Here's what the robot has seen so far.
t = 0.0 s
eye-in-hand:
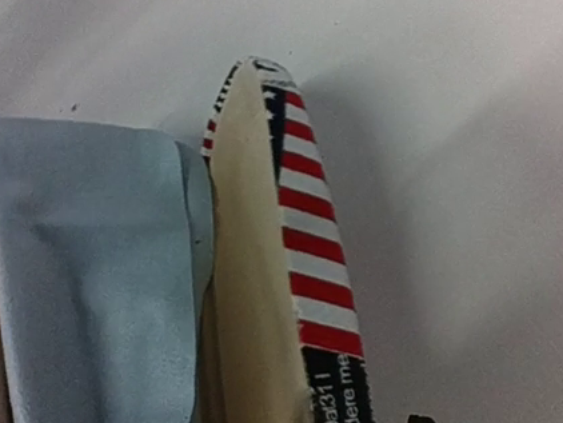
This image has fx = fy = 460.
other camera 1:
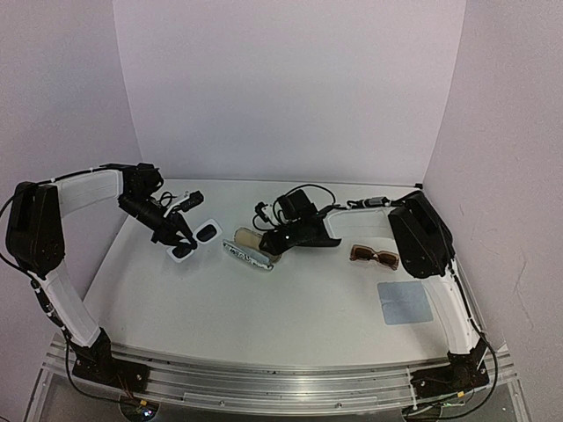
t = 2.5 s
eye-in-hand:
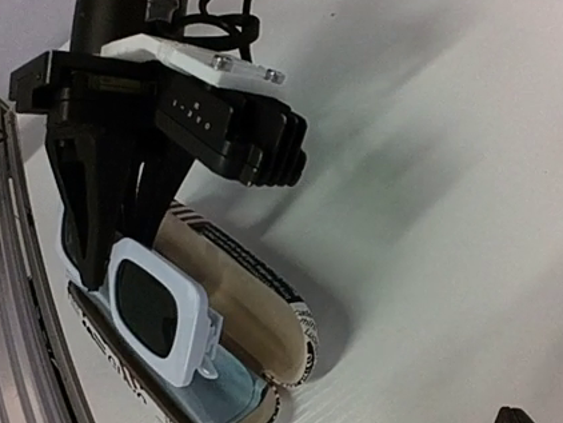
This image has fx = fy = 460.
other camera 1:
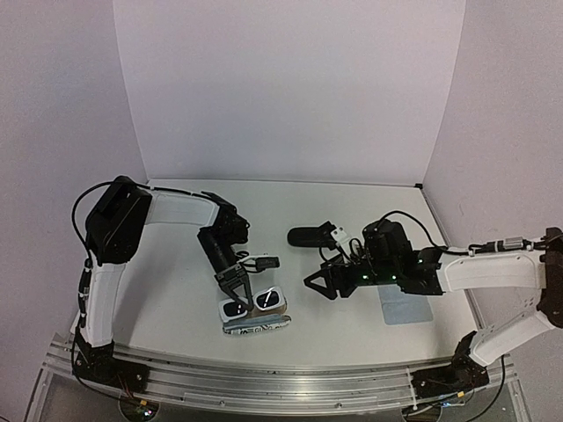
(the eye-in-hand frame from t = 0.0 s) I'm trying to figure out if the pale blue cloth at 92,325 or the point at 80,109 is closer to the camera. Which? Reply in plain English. Checking the pale blue cloth at 92,325 against the point at 80,109, the one with less depth is the pale blue cloth at 92,325.
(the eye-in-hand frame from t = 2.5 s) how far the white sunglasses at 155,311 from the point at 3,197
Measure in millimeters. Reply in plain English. The white sunglasses at 155,311 and the point at 3,197 sit about 361 millimeters from each other.
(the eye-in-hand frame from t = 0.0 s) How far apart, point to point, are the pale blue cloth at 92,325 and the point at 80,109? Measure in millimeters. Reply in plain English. Taking depth into account, the pale blue cloth at 92,325 and the point at 80,109 are 111 millimeters apart.
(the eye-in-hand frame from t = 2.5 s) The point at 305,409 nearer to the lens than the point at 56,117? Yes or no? no
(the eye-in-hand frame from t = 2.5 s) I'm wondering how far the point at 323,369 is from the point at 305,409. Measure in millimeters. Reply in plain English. As the crow flies, the point at 305,409 to the point at 323,369 is 24 millimeters.
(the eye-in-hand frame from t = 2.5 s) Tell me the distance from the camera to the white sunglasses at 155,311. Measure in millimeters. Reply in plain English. The distance between the camera and the white sunglasses at 155,311 comes out to 173 millimeters.
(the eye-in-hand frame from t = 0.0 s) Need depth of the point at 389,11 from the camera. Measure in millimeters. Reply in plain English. The camera depth at the point at 389,11 is 154 millimeters.
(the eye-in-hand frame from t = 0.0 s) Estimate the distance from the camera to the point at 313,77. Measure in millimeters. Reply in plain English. The depth of the point at 313,77 is 153 millimeters.
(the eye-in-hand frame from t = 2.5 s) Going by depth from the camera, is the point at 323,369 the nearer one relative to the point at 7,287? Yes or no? yes
